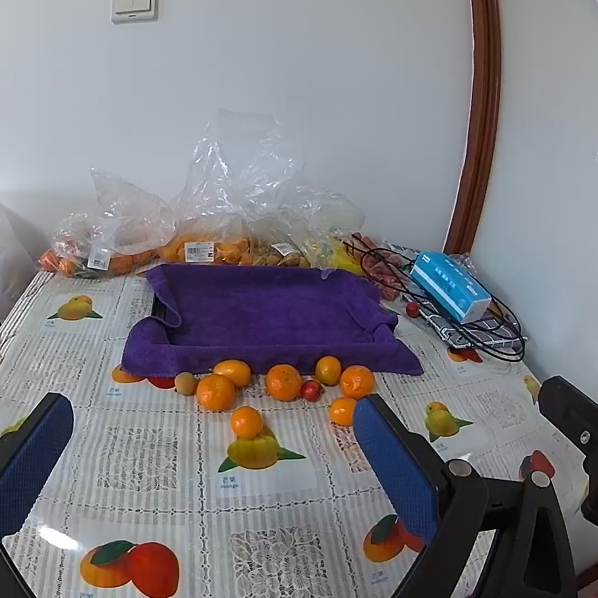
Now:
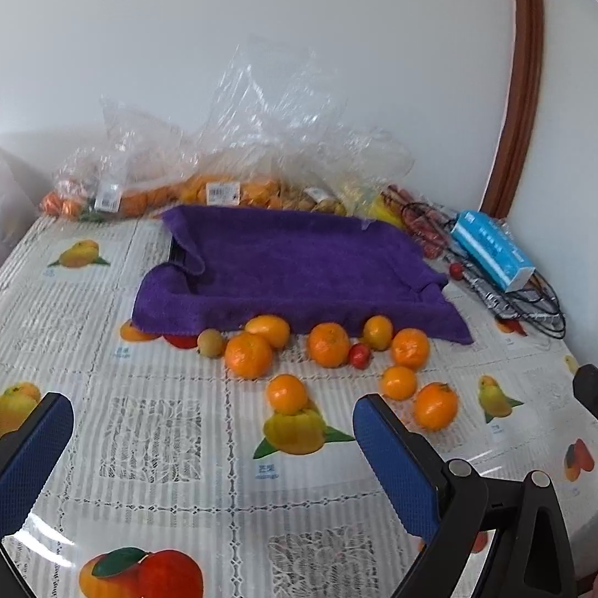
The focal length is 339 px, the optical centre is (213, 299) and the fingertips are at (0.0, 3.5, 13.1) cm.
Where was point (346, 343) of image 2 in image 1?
[298, 380]
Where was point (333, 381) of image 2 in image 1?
[288, 412]
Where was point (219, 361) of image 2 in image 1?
[193, 398]
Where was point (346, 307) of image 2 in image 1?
[301, 351]
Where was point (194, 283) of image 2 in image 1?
[172, 334]
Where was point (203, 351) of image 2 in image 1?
[179, 390]
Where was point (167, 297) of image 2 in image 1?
[149, 347]
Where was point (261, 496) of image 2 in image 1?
[225, 501]
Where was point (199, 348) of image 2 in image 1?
[176, 388]
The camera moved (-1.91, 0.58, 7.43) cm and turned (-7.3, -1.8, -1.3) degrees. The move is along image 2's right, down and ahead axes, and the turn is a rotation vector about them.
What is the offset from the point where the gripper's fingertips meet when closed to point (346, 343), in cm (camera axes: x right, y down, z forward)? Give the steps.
In image 1: (298, 380)
Lens distortion: too large to triangulate
Depth ≈ 29.5 cm
Right of the camera ≈ 12.3 cm
Down from the camera ≈ 4.1 cm
From the fingertips = (right, down, depth) - fingertips = (12.3, 4.1, 29.5) - (0.0, 3.5, 13.1) = (12.3, 0.6, 16.4) cm
Between the fingers? no
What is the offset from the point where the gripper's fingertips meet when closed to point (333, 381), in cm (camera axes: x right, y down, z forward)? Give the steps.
In image 1: (288, 412)
Lens distortion: too large to triangulate
Depth ≈ 29.4 cm
Right of the camera ≈ 11.1 cm
Down from the camera ≈ 7.6 cm
From the fingertips = (right, down, depth) - fingertips = (11.1, 7.6, 29.4) - (0.0, 3.5, 13.1) = (11.1, 4.1, 16.3) cm
Between the fingers? no
